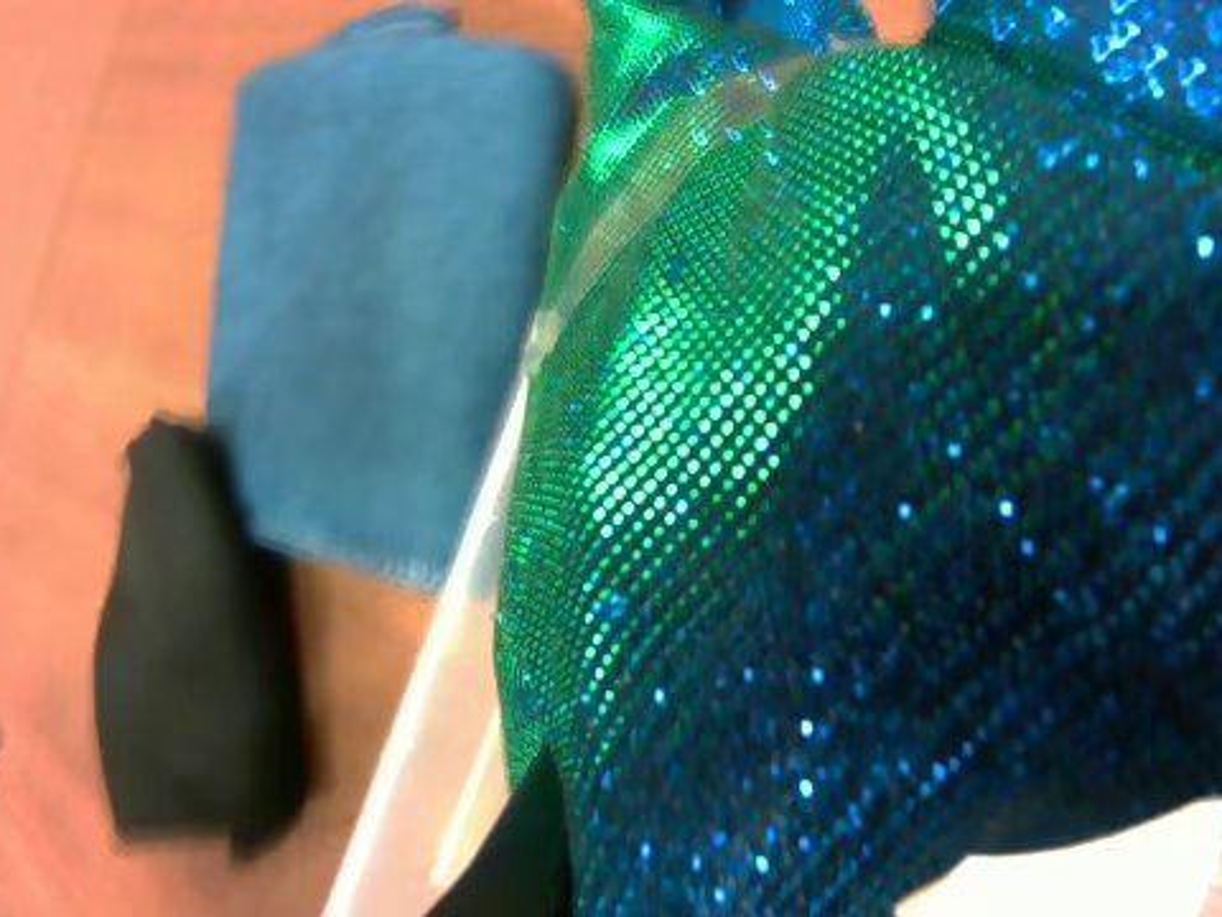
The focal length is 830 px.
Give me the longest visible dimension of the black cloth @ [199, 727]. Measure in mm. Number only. 233
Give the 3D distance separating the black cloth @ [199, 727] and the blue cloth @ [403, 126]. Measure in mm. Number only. 348
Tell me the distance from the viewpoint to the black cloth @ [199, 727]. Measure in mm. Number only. 460
